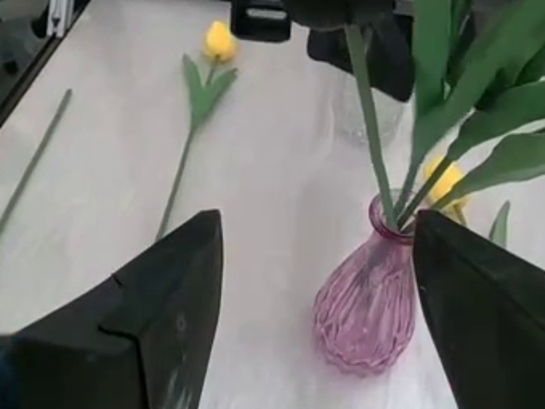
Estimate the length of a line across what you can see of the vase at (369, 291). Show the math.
Actual span: about 5.6 cm
Endpoints: (334, 270), (414, 318)
Apparent span = sqrt((414 - 334)^2 + (318 - 270)^2) = 93 px
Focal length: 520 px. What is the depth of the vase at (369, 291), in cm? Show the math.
Depth = focal length * actual span / apparent span = 520 * 5.6 / 93 = 31.3 cm
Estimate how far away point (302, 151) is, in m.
0.483
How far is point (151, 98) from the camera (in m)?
0.520
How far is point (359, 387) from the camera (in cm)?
34.3
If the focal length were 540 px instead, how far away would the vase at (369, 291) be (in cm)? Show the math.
Depth = focal length * actual span / apparent span = 540 * 5.6 / 93 = 32.5 cm
